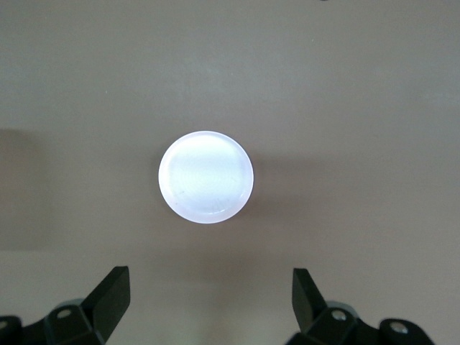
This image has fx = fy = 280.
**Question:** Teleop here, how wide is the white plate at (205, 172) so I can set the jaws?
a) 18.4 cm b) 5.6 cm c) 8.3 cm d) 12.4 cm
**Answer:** a) 18.4 cm

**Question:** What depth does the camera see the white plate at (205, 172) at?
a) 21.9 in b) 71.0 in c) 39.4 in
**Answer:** a) 21.9 in

